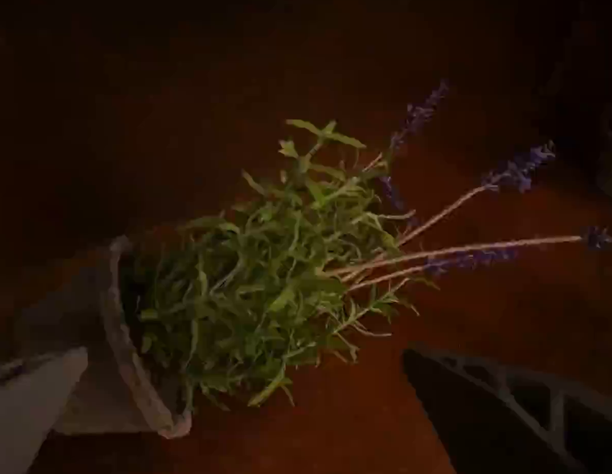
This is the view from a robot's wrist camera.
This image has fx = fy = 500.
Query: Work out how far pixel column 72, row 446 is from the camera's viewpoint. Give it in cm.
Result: About 23.8 cm.
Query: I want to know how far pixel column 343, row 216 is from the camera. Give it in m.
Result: About 0.216 m.
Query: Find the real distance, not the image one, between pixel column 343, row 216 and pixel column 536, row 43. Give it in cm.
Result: About 44.6 cm.
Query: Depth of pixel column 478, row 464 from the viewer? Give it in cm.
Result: About 8.8 cm.
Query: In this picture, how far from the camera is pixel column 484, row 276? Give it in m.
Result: About 0.383 m.
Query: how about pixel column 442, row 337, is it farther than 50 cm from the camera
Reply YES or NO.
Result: NO.
